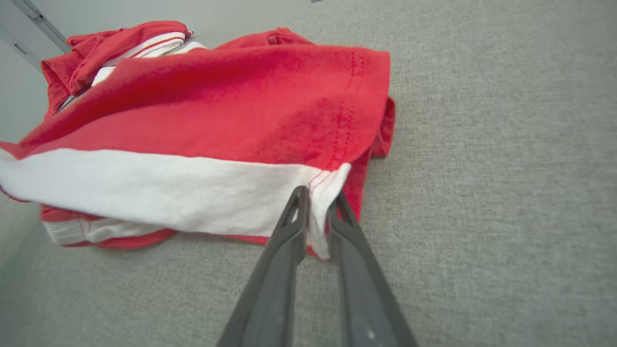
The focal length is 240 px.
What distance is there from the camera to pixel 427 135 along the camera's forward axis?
0.125 meters

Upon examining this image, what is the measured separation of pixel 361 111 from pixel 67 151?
0.151 m

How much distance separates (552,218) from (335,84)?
0.104m

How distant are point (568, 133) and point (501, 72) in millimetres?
51

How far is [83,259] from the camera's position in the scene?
0.159 metres

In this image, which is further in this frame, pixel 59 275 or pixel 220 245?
pixel 59 275

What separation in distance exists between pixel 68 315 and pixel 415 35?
0.305 metres

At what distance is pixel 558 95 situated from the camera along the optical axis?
0.116 meters

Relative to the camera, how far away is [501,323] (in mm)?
79

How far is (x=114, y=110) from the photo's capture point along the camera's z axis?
0.444 ft

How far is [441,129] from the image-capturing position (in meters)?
0.124

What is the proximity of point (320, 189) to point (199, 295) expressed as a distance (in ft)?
0.276

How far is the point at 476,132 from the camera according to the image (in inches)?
4.63

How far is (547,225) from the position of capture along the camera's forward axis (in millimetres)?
89

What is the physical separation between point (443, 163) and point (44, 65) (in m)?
0.621

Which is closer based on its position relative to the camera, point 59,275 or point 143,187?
point 143,187

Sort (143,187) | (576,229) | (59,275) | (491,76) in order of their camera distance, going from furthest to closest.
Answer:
1. (59,275)
2. (491,76)
3. (143,187)
4. (576,229)

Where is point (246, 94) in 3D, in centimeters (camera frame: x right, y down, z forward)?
(-3.3, -4.2, 12.8)

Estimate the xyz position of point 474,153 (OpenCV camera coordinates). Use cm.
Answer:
(7.8, -0.9, 11.2)

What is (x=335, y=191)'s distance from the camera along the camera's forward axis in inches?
3.49

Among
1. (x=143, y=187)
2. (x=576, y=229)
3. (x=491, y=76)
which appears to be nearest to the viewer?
(x=576, y=229)

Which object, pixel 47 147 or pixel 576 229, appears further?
pixel 47 147

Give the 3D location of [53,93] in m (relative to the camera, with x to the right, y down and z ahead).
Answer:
(-0.444, -0.140, 0.394)
